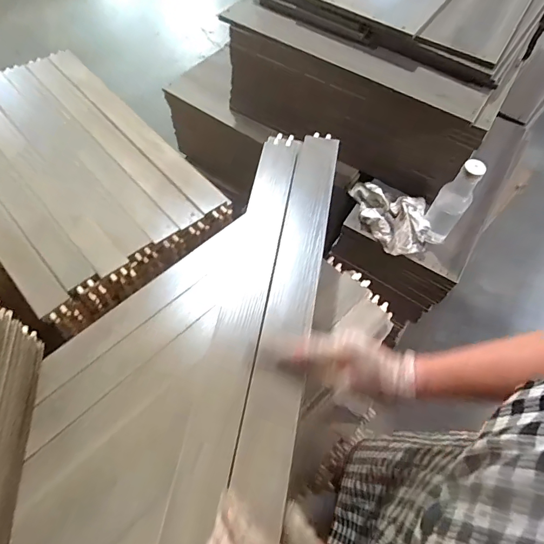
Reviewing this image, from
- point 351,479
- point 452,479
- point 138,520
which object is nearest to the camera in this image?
point 452,479

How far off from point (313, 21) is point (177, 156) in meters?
0.401

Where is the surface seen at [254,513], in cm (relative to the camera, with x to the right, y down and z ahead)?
(-1.4, 19.9, 34.6)

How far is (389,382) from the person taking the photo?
1.452 feet

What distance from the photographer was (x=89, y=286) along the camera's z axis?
0.725 m

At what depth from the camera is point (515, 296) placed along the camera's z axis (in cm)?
153.3

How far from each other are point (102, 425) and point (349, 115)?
0.775 meters

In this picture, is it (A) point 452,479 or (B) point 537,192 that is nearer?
(A) point 452,479

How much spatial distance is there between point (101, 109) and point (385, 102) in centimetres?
60.9

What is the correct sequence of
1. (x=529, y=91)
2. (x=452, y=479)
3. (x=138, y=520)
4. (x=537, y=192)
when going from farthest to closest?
(x=537, y=192), (x=529, y=91), (x=138, y=520), (x=452, y=479)

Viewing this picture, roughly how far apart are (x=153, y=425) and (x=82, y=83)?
31.16 inches

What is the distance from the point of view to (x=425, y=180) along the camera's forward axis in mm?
963

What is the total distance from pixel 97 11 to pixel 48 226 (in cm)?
212.5

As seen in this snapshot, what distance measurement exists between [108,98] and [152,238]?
0.386 meters

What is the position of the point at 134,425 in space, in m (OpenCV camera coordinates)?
(-0.197, 0.221, 0.604)

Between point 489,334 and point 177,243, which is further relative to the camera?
point 489,334

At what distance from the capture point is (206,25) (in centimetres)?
217.9

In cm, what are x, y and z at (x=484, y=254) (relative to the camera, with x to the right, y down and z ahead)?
(79.3, -6.4, 156.7)

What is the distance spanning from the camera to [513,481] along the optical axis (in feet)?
0.814

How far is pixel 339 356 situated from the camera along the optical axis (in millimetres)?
456

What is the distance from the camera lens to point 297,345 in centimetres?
46.7

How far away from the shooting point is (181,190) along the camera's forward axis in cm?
83.8
